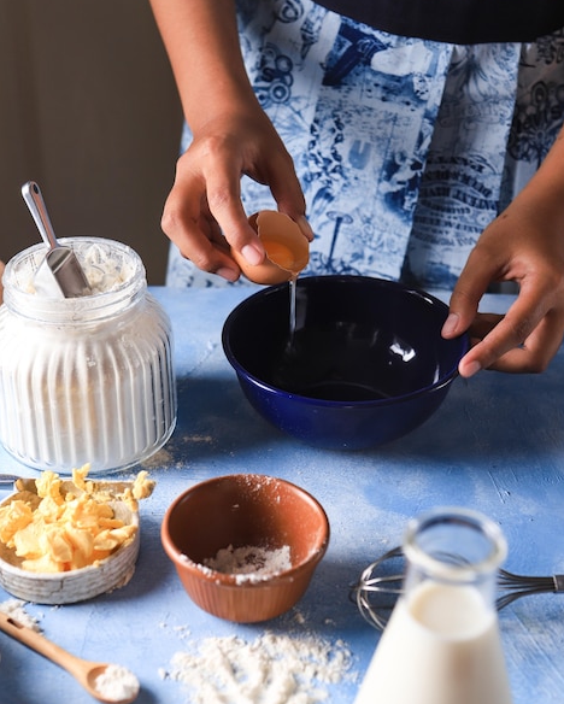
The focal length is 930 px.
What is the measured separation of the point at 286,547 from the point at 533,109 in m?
0.77

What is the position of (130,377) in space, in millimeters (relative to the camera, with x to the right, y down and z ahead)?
(-144, 25, 879)

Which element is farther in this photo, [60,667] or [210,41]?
[210,41]

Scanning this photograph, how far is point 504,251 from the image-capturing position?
0.99 m

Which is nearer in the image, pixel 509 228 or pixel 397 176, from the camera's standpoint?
pixel 509 228

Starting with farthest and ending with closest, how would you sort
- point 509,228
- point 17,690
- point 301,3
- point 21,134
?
1. point 21,134
2. point 301,3
3. point 509,228
4. point 17,690

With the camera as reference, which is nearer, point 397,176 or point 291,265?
point 291,265

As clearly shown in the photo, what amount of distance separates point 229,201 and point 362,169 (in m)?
0.39

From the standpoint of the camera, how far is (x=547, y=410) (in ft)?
3.37

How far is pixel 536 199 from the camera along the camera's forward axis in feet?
3.40

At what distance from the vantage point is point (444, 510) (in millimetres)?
534

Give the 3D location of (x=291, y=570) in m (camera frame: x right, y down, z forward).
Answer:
(0.01, 0.17, 0.70)

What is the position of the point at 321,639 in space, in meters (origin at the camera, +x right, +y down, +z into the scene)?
(0.03, 0.23, 0.74)

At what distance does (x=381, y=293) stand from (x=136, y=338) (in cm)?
32

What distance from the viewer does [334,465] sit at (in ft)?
3.06

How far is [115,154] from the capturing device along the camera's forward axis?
2022 millimetres

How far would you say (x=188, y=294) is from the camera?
1.23 meters

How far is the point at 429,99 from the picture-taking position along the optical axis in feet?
3.97

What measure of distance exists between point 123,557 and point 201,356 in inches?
14.7

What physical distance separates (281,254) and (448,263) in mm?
404

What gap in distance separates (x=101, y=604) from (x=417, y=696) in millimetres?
321

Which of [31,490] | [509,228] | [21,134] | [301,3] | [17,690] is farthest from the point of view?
[21,134]

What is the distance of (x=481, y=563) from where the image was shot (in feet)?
1.63
